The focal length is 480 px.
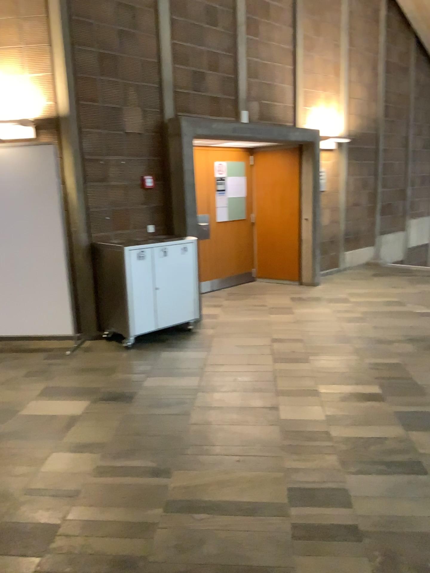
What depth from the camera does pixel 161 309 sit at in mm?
4941

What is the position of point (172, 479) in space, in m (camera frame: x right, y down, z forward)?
(-0.23, 1.03, 2.54)

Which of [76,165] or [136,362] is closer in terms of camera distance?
[136,362]

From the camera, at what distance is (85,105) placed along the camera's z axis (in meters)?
4.81

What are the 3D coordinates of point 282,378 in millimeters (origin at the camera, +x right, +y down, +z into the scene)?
(529, 746, 3812)

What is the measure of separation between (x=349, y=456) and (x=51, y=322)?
10.4ft

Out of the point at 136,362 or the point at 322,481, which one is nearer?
the point at 322,481

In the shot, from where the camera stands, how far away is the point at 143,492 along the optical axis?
7.99 ft

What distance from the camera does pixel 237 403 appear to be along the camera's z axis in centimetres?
340

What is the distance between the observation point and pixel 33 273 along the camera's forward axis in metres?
4.59

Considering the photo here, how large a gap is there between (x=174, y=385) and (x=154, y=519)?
155 cm

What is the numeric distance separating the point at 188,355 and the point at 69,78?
9.35 feet

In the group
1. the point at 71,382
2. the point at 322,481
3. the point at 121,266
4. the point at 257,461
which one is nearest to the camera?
the point at 322,481

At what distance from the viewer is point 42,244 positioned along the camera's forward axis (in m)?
4.53

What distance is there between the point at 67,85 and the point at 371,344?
3769 mm

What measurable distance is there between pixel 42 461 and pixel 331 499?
5.27 feet

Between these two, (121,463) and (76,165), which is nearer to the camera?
(121,463)

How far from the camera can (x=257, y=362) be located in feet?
13.7

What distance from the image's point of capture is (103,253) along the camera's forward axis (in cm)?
472

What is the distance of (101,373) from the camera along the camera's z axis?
4.02m

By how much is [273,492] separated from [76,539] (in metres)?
0.95

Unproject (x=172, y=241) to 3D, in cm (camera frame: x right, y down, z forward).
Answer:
(-45, -45, 498)

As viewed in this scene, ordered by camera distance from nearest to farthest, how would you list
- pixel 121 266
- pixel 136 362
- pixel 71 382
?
pixel 71 382
pixel 136 362
pixel 121 266
